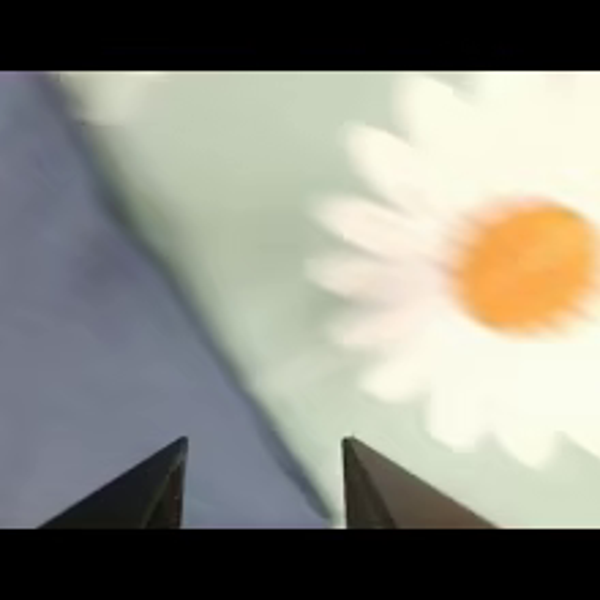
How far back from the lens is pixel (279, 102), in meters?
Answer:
~0.198m
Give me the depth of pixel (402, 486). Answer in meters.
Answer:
~0.154m
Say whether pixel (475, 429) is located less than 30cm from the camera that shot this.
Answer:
Yes
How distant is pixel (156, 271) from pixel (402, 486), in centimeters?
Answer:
~13.0cm
